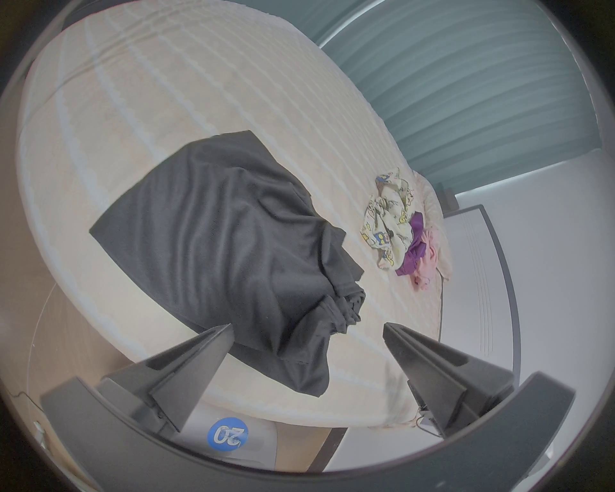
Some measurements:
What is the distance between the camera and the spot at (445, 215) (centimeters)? The depth is 115.3 cm.
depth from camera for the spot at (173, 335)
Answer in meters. That's 0.112 m.
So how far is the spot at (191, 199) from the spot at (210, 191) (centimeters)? The distance is about 2.0 cm.
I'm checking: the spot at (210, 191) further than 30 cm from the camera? No.
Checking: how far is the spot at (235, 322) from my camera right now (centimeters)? 14.3 cm or so.
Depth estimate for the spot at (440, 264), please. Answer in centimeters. That's 82.1 cm.
